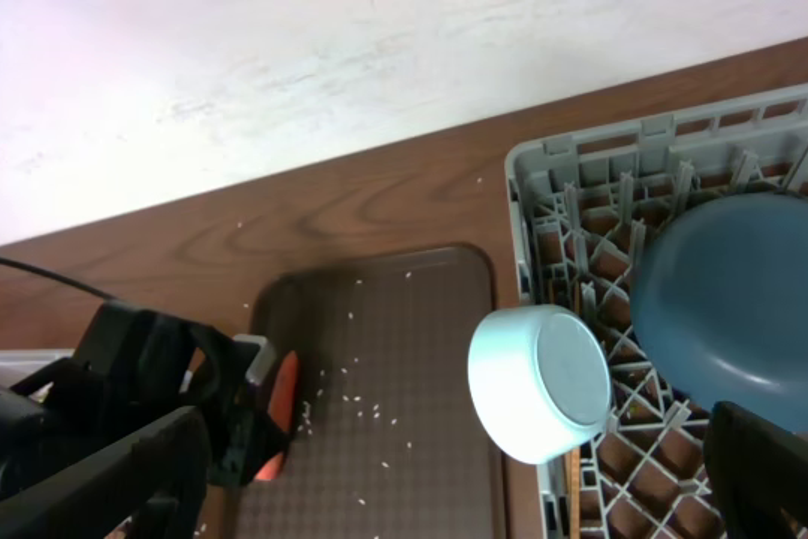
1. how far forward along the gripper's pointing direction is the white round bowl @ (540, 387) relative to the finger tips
About 0.187 meters
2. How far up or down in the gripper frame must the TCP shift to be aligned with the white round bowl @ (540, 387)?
0.133 meters down
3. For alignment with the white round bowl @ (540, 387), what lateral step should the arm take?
0.054 meters right
